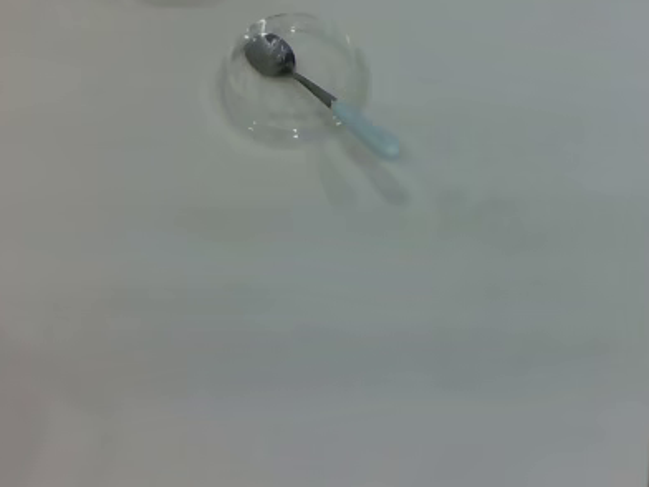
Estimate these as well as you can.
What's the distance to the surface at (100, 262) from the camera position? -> 53.3 centimeters
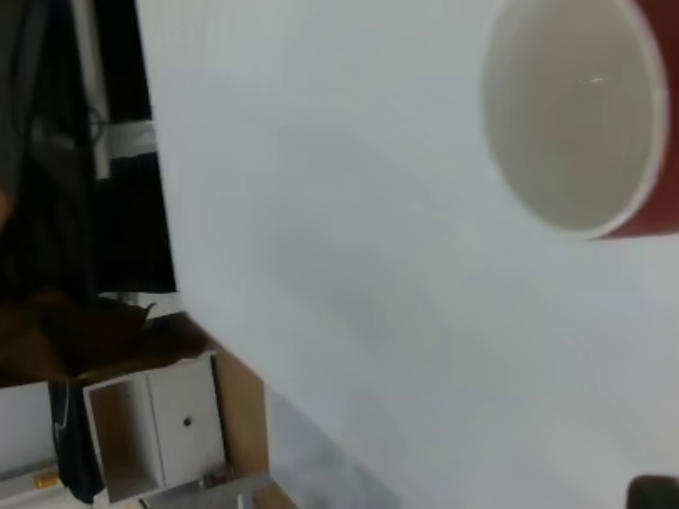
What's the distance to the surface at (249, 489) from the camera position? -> 175.1 centimeters
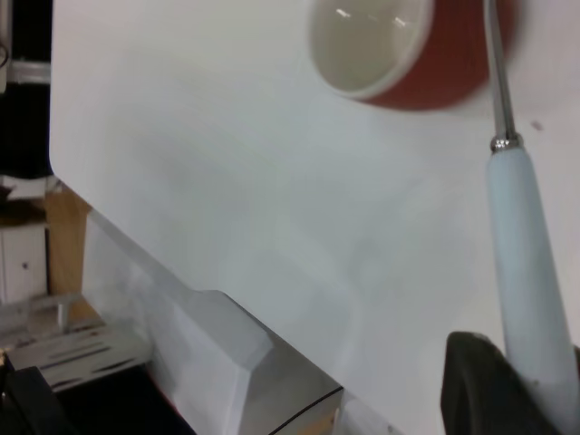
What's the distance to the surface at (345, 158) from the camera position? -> 41.4 centimeters
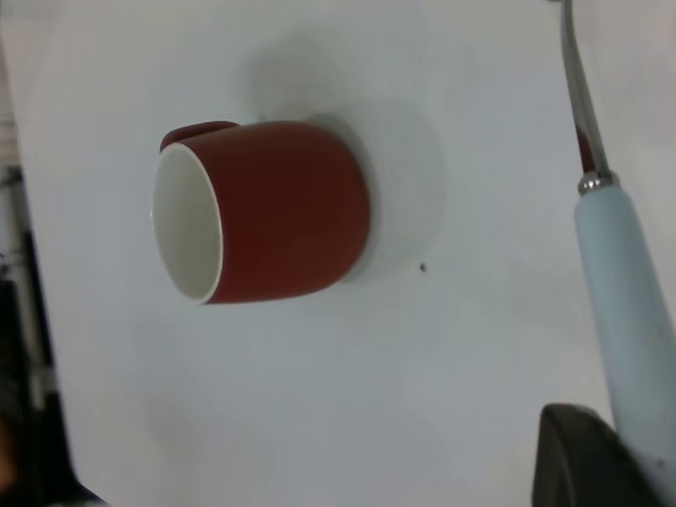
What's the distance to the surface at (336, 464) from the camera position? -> 45.1 centimeters
